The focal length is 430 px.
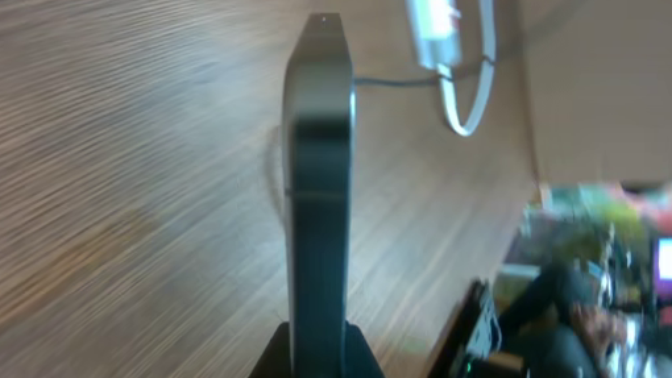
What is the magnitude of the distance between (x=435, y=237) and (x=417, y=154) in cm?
10.7

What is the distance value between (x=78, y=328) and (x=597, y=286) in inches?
86.26

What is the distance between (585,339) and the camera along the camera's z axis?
1.621m

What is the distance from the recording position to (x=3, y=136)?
0.546ft

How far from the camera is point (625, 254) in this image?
213.3cm

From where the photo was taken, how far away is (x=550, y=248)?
2.267 m

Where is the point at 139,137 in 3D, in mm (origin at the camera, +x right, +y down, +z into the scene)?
(-100, -26, 212)

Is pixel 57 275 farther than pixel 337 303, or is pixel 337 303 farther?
pixel 57 275

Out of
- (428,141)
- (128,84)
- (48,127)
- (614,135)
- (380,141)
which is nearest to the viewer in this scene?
(48,127)

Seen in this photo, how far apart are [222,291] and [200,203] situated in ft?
0.184

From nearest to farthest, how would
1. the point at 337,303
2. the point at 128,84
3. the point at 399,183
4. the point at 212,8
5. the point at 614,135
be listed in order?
the point at 337,303, the point at 128,84, the point at 212,8, the point at 399,183, the point at 614,135

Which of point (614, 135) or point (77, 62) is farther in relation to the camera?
point (614, 135)

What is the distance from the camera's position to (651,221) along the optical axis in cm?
216.6

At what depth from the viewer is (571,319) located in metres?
1.676

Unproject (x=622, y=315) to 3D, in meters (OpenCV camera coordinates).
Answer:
(1.208, 0.535, 1.821)

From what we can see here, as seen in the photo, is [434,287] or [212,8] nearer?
[212,8]

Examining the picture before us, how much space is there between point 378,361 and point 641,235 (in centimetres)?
232.5

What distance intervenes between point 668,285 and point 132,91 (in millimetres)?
2652

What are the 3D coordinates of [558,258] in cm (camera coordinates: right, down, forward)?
(114.0, 36.0, 222.1)

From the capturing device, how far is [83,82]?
0.191 metres

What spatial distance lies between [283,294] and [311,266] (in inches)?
9.69

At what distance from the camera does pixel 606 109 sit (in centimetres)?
75.4

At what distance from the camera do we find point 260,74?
0.907 ft
